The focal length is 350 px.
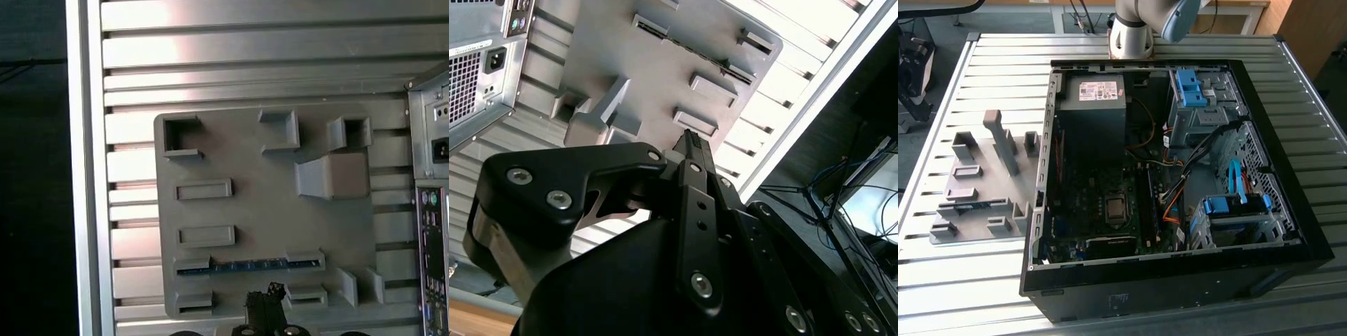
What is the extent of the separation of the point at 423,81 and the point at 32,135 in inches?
48.50

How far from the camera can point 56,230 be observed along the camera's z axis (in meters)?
1.204

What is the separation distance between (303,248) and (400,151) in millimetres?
145

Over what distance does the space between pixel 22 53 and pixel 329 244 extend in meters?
1.278

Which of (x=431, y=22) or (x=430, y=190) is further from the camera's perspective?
(x=431, y=22)

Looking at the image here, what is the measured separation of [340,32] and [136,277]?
13.20 inches

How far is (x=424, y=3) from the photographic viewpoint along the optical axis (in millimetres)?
366

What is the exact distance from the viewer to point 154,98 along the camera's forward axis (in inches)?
14.59

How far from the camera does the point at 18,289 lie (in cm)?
120.4

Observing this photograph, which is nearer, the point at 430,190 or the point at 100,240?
the point at 430,190

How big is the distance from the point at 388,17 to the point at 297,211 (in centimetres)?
23.0

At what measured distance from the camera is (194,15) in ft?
1.223

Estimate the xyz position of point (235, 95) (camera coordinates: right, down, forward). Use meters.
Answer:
(0.011, -0.076, 0.368)

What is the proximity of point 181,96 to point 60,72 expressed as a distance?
3.360 feet

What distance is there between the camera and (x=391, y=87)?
14.31 inches

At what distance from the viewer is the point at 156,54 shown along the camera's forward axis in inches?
14.67

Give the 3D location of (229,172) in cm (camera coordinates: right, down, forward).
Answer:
(0.6, 0.4, 35.7)

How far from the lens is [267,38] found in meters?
0.369

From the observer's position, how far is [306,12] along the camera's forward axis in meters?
0.369

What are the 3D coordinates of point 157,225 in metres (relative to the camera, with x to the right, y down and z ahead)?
(-0.068, 0.059, 0.365)
